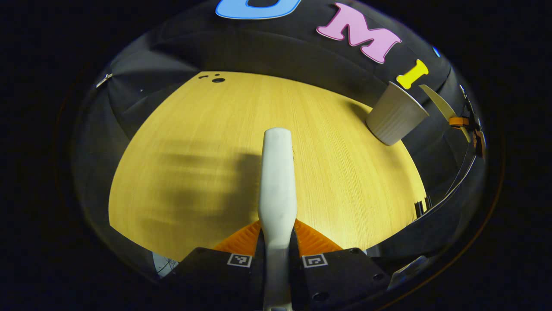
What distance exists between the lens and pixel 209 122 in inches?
11.73

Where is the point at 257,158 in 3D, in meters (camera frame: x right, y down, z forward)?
(-0.037, 0.001, 0.268)

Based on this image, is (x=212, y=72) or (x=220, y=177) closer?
(x=220, y=177)

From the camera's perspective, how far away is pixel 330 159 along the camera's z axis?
31.4 cm

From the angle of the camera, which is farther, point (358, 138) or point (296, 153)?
point (358, 138)

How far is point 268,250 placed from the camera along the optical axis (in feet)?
0.292

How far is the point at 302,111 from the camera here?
0.413m

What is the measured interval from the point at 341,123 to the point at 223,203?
45.0 cm

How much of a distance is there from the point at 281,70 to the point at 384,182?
0.649 meters

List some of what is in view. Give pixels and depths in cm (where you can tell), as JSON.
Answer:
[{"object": "garbage bin", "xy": [396, 115]}, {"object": "broom", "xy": [277, 181], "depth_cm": 12.0}, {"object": "dustpan", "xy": [437, 103]}]

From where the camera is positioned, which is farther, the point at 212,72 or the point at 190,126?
the point at 212,72

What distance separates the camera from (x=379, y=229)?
0.722 feet

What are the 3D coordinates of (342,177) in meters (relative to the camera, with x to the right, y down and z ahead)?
(0.153, 0.051, 0.290)

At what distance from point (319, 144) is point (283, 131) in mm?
208

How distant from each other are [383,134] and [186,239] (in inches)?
26.75

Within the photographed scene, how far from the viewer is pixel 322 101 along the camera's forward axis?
1.655ft

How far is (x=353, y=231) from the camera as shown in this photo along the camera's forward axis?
0.211m

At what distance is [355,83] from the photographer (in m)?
0.518
